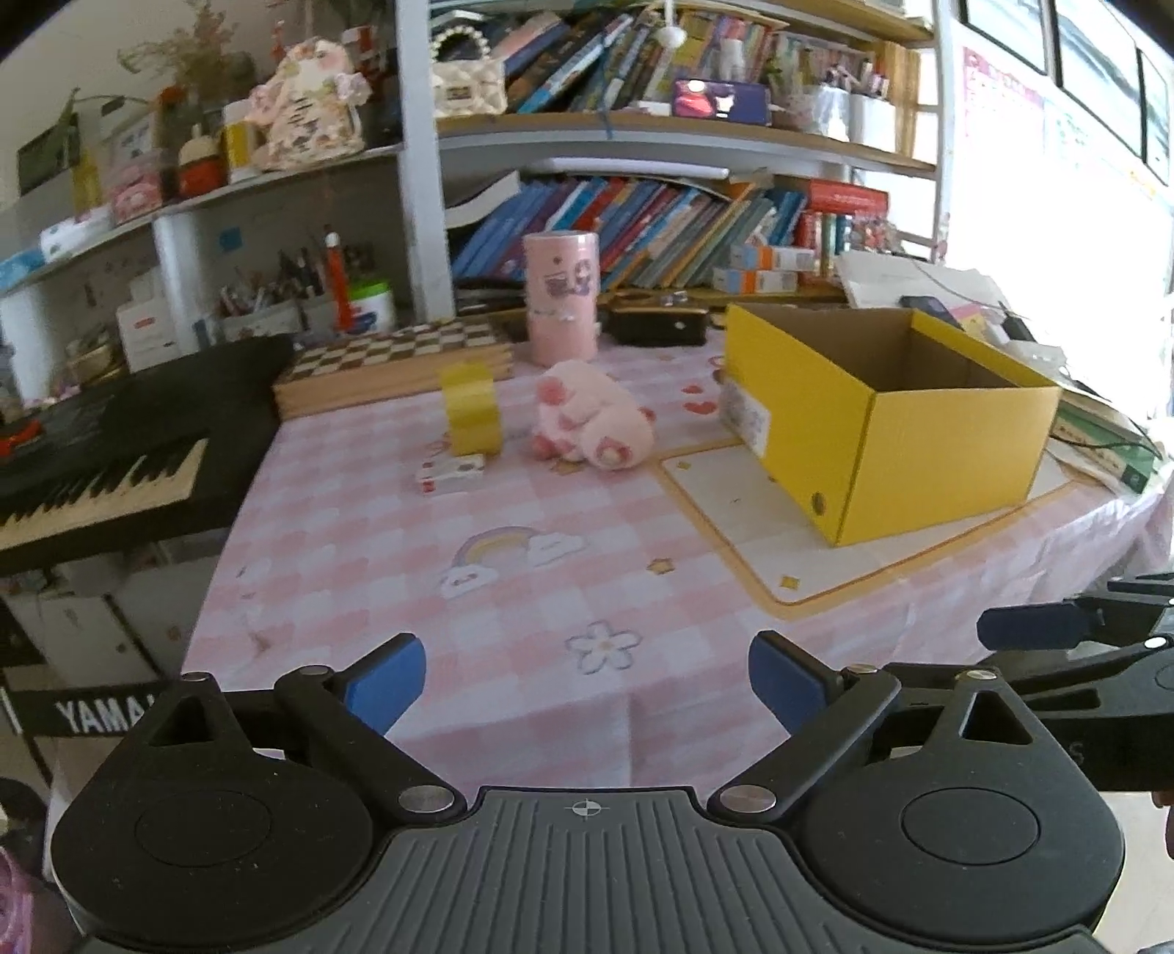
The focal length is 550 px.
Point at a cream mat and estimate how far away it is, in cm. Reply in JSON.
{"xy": [742, 514], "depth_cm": 39.8}
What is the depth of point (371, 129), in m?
0.579
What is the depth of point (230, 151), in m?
0.524
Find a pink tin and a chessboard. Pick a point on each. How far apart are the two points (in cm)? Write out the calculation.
Pink tin: at (562, 298), depth ≈ 61.1 cm
Chessboard: at (397, 360), depth ≈ 58.2 cm
Offset across the image ≈ 20.2 cm
Depth offset = 61.1 - 58.2 = 2.9 cm
Total distance = sqrt(offset across the image^2 + depth offset^2) = sqrt(20.2^2 + 2.9^2) = 20.4 cm
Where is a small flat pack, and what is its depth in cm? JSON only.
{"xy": [450, 474], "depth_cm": 42.9}
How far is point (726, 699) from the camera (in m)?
0.302
